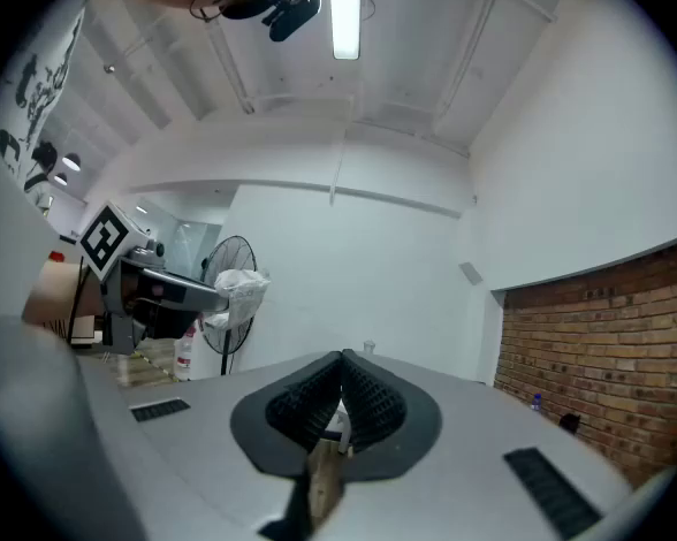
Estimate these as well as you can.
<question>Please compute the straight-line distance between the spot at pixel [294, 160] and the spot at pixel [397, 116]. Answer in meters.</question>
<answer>It's about 1.462 meters.</answer>
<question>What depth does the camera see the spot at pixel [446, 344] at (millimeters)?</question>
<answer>Close to 1359 millimeters.</answer>
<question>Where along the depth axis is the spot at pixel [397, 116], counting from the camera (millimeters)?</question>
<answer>The spot at pixel [397, 116] sits about 1708 millimeters away.</answer>
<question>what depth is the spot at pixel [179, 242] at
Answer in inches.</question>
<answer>The depth is 128.5 inches.</answer>
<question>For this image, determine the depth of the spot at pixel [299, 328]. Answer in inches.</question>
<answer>57.5 inches or so.</answer>
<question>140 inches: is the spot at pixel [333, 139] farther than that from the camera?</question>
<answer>nope</answer>
